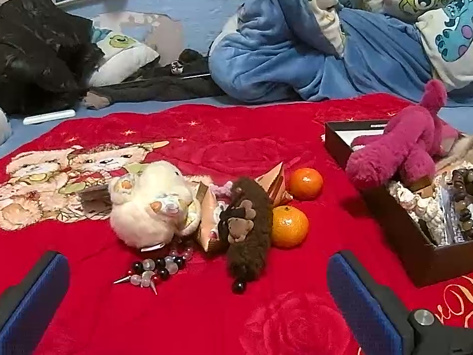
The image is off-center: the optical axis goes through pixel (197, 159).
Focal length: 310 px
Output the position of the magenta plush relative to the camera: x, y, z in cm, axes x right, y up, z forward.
[20.3, 1.9, 24.0]
